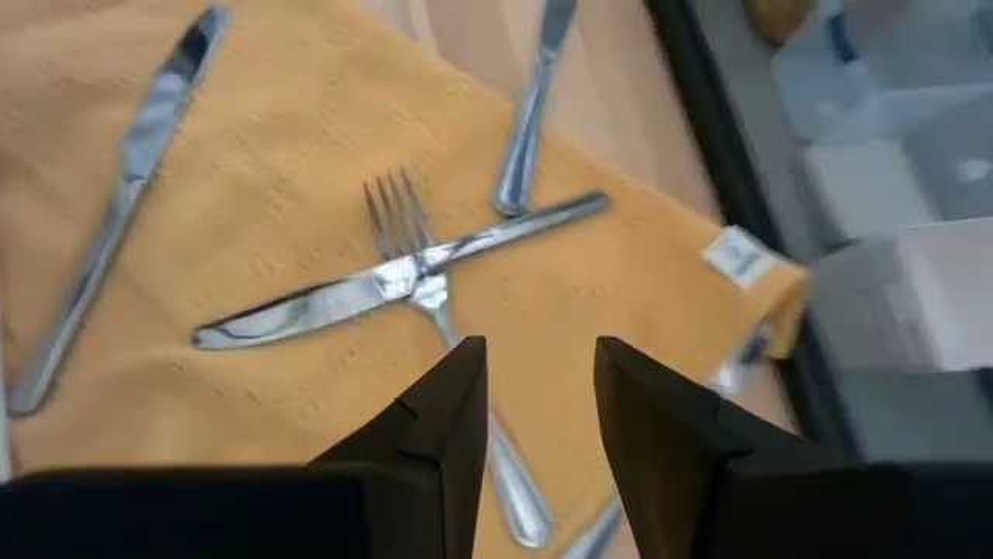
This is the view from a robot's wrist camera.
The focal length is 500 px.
The horizontal offset in the image from the tool tip to the silver table knife near (x=388, y=283) is 65 millimeters left.
The horizontal offset in the image from the tool tip to the silver fork near (x=430, y=291) is 44 millimeters left.
Measured from the fingertips, the spoon handle near (x=528, y=115) is 216 millimeters away.
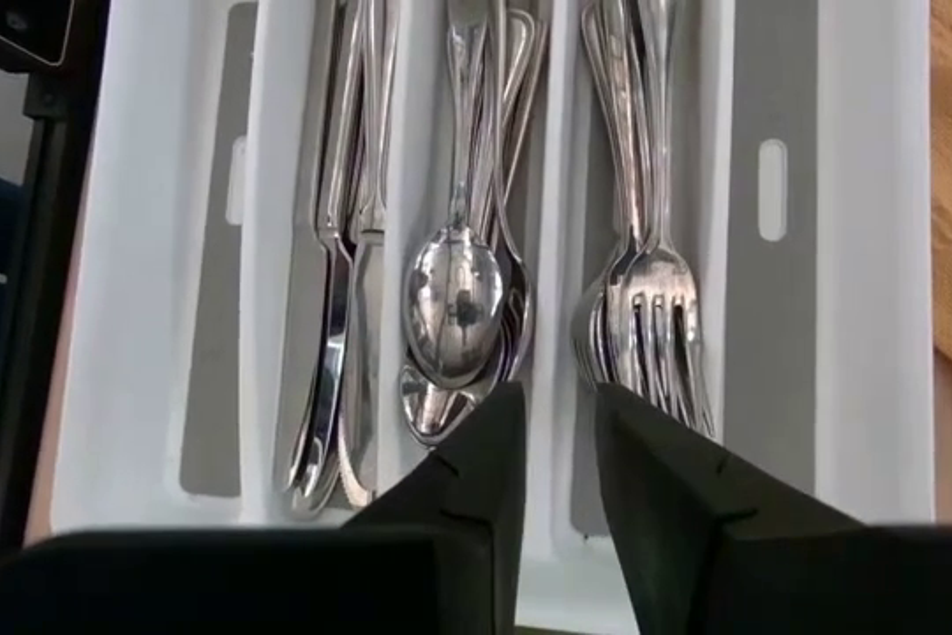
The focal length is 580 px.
The horizontal offset in the image from the tool tip to the white divided plastic tray near (x=861, y=265) is 120 millimeters right.
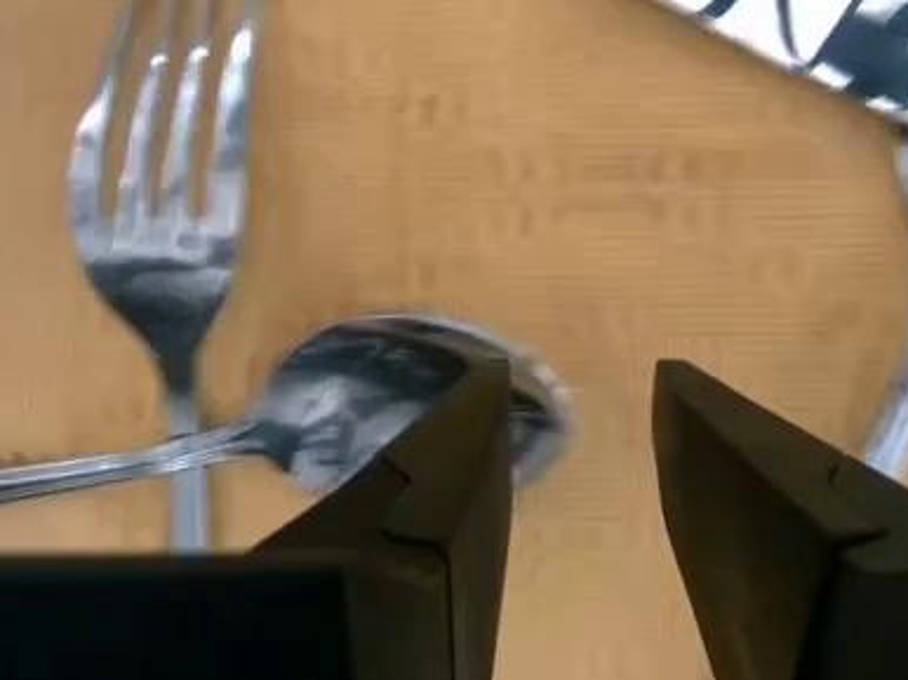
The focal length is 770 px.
The horizontal offset in the image from the tool tip to the spoon near (x=354, y=410) is 38 millimeters left.
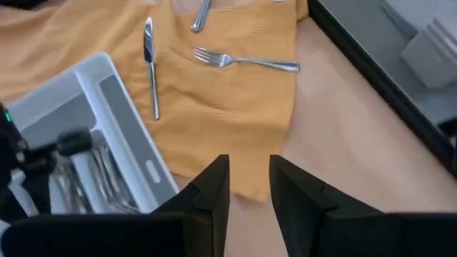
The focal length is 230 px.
The horizontal offset in the image from the tool tip to the table knife near (x=153, y=91) is 146 millimeters left.
